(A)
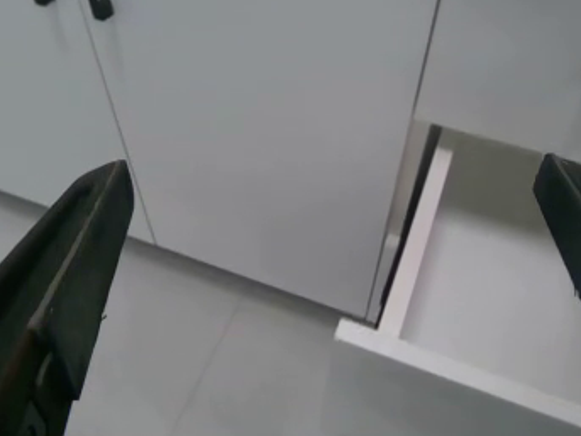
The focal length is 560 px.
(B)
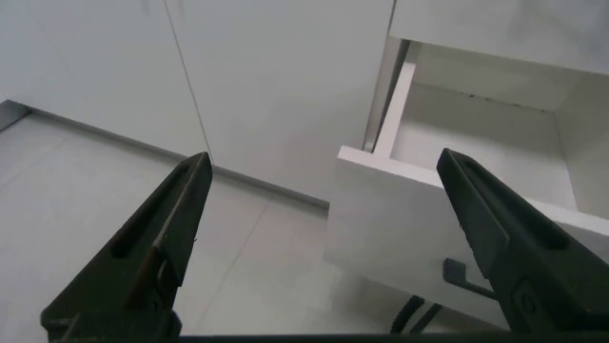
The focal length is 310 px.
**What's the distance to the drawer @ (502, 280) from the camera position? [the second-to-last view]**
63.7 cm.

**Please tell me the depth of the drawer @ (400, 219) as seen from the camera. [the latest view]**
31.5 cm.

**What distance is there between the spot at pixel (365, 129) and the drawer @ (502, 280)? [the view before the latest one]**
24.8 cm.

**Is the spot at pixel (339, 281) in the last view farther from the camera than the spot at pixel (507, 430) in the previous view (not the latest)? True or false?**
True.

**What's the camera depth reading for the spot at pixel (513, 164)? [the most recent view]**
50.4 cm.

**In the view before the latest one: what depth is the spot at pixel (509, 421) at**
41.3 cm.

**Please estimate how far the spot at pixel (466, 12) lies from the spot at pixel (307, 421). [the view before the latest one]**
68.6 cm.

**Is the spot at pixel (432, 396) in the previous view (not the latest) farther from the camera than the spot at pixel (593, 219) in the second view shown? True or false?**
True.

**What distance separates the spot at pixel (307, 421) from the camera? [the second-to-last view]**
89.5 cm.

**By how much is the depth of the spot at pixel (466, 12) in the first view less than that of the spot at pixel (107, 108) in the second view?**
36.8 cm.

